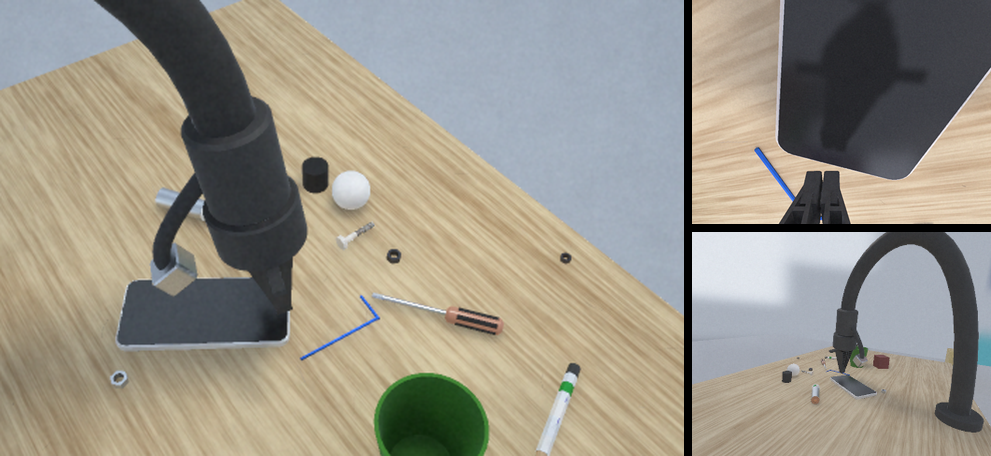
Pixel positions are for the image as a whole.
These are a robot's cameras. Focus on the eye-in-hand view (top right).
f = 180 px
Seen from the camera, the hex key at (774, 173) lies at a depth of 0.119 m.
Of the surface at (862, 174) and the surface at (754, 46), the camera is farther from the surface at (862, 174).
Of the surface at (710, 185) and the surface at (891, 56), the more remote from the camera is the surface at (710, 185).
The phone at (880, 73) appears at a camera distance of 0.067 m.
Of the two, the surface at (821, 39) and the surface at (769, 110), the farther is the surface at (769, 110).
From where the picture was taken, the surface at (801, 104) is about 0.078 m away.
